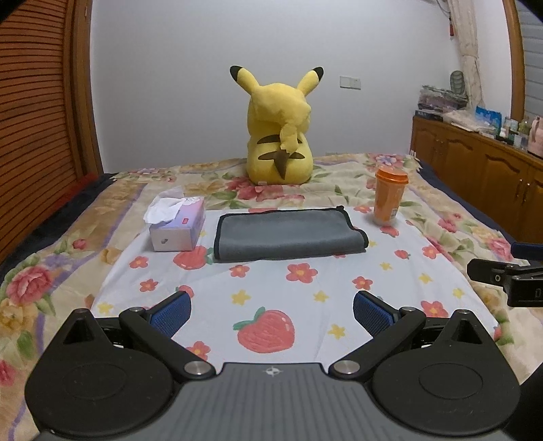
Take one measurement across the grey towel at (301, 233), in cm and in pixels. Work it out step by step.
True span ≈ 30.4 cm
Edge pixels: (215, 238), (361, 230)
Span in pixels = sqrt((361 - 215)^2 + (238 - 230)^2) = 146 px
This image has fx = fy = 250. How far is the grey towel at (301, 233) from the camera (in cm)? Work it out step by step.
Distance = focal length * true span / span in pixels = 250 * 30.4 / 146 = 52.1 cm
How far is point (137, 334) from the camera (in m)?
0.072
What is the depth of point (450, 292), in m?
0.373
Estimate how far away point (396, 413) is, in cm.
4.0
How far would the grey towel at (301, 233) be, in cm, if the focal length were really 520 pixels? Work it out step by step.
Distance = focal length * true span / span in pixels = 520 * 30.4 / 146 = 108.3 cm
